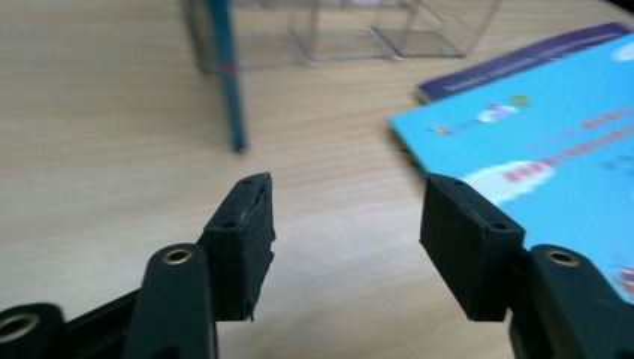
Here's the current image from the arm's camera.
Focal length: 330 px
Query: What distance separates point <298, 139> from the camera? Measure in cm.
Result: 19.3 centimetres or so.
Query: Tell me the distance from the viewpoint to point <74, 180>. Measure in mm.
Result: 152 millimetres.
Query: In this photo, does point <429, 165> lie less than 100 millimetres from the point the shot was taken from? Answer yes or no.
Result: no
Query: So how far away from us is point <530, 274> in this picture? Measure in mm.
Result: Roughly 66 millimetres.
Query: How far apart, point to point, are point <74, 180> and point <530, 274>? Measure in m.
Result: Looks like 0.182 metres.
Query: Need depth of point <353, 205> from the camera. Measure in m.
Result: Approximately 0.168 metres.
